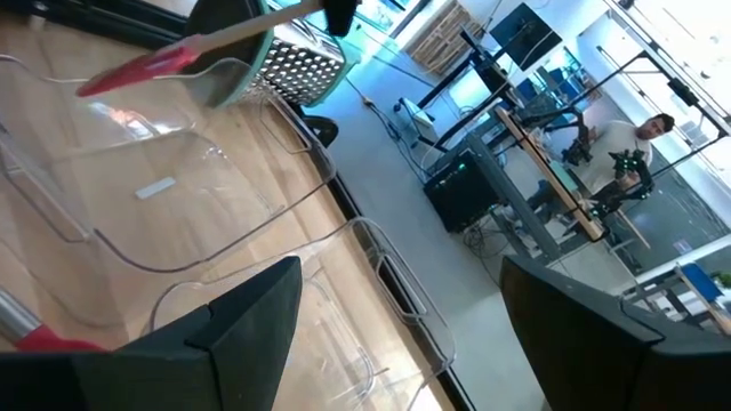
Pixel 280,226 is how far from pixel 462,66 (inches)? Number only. 137.0
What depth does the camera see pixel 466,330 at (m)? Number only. 2.303
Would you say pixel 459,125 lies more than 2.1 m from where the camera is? Yes.
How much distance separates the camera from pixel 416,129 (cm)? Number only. 348.5
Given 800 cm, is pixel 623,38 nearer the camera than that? Yes.
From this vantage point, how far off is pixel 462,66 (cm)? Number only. 351.7
